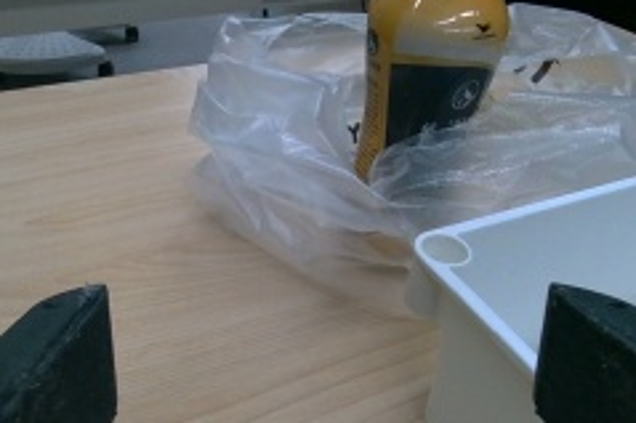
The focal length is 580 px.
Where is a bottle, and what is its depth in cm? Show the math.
Position in the image: (437, 11)
Edge pixels: (369, 68), (491, 79)
Span in pixels = √((491 - 369)² + (79 - 68)²) = 122 px
True span ≈ 5.0 cm
Depth = focal length · true span / span in pixels = 580 · 5.0 / 122 = 23.8 cm
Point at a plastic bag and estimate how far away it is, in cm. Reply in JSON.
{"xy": [605, 107], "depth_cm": 22.6}
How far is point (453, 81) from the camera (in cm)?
23.2
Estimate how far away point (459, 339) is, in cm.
19.0
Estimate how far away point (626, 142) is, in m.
0.226
